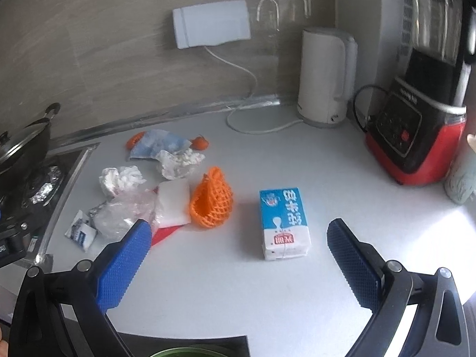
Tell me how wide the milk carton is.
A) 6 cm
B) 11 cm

A) 6 cm

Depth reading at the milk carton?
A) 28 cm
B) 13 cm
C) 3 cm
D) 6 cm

A) 28 cm

